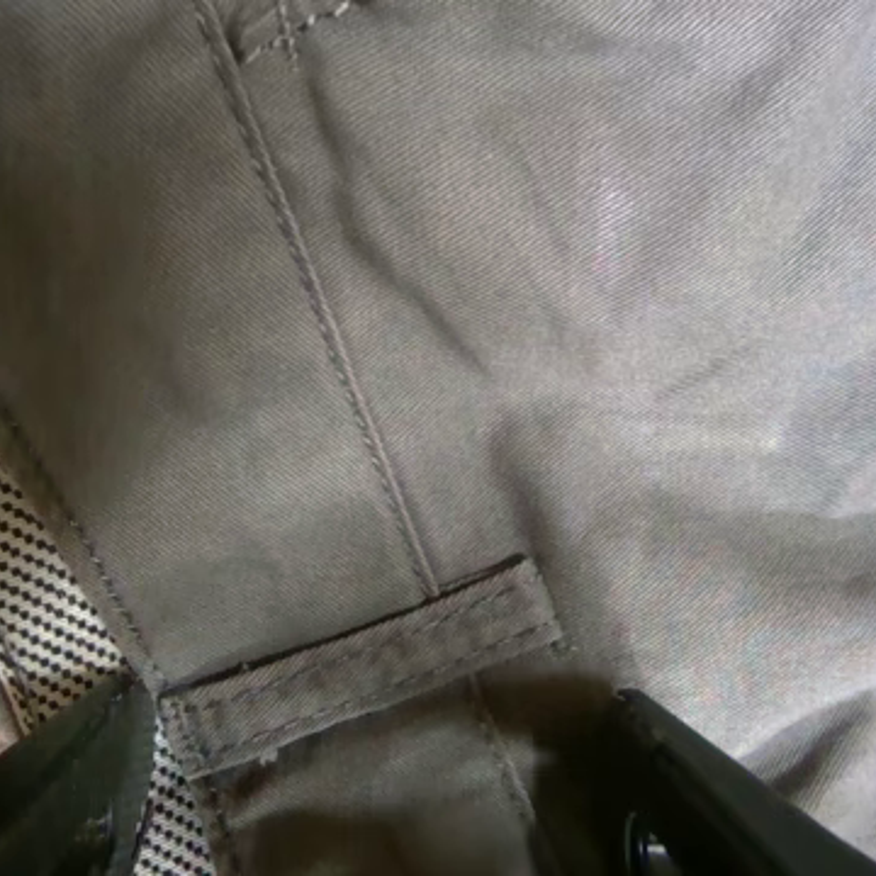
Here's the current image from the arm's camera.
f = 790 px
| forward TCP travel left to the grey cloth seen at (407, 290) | 0.8in. |
